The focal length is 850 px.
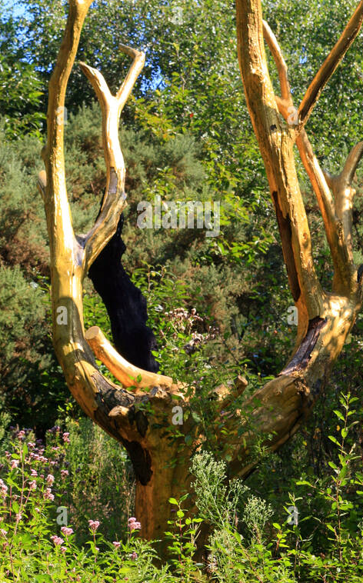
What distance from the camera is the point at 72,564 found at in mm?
3743

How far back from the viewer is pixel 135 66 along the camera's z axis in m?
6.68

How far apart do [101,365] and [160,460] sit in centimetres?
248

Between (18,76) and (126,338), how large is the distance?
839 centimetres

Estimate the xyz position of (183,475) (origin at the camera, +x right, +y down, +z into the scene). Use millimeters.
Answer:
(11, 1055, 4914)

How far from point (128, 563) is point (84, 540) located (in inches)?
67.7

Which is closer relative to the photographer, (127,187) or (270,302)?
(270,302)

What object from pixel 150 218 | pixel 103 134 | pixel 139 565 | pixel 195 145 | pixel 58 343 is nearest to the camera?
pixel 139 565

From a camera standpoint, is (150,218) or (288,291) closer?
(288,291)

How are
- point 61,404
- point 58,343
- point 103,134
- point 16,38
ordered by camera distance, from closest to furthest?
point 58,343 → point 103,134 → point 61,404 → point 16,38

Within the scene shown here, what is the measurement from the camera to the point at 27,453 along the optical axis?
22.2 ft

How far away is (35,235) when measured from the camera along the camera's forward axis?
9.99m

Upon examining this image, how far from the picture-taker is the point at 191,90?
42.6 ft

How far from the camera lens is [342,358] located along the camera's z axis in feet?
21.9

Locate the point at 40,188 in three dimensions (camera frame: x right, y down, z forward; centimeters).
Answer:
(-106, -77, 630)

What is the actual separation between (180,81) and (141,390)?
10.6 metres

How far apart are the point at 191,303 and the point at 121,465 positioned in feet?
11.3

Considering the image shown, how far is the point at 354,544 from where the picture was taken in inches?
149

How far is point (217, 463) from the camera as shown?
13.3 feet

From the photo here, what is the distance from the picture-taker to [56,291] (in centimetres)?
549

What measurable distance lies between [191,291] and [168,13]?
8127 millimetres

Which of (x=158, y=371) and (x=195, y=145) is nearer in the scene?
(x=158, y=371)

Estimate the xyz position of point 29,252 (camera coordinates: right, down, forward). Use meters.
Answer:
(-1.79, -0.46, 9.93)
